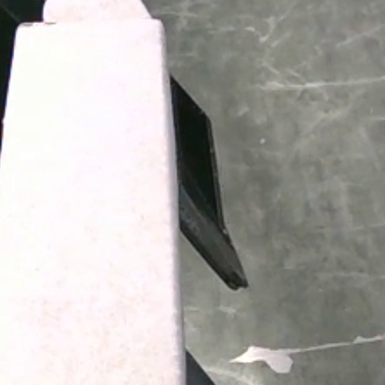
Find which of the paper box near (78, 202) and the spot at (224, 135) lies farther from the camera.
A) the paper box near (78, 202)
B) the spot at (224, 135)
Answer: B) the spot at (224, 135)
Who is nearer to the camera, the spot at (208, 170) or the spot at (316, 120)?
A) the spot at (208, 170)
B) the spot at (316, 120)
Answer: A) the spot at (208, 170)
Is it the spot at (117, 278) or the spot at (245, 247) that's farther from the camera?
A) the spot at (117, 278)
B) the spot at (245, 247)
Answer: B) the spot at (245, 247)
